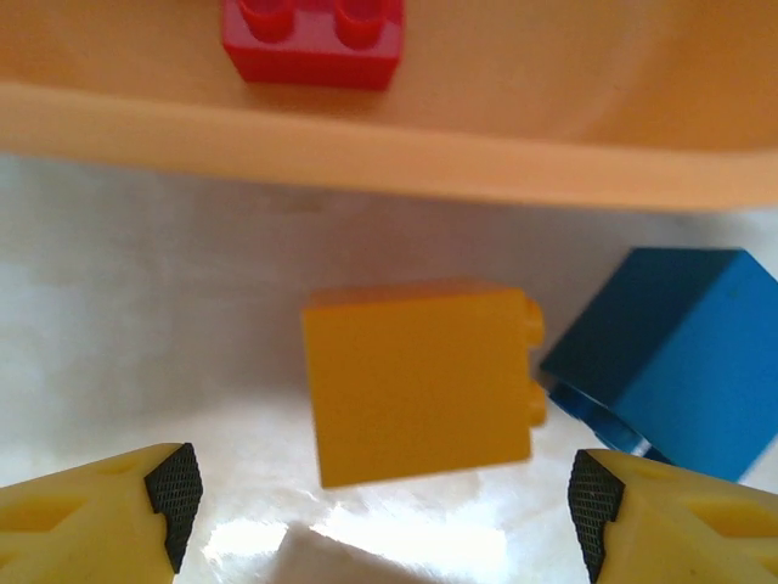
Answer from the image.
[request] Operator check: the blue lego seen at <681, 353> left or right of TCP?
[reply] right
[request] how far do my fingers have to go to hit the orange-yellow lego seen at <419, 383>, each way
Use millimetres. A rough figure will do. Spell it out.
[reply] six millimetres right, then twenty-two millimetres up, then two millimetres back
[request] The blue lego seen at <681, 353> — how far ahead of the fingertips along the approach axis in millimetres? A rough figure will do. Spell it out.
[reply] five millimetres
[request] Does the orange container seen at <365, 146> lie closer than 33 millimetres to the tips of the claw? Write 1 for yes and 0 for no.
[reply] 0
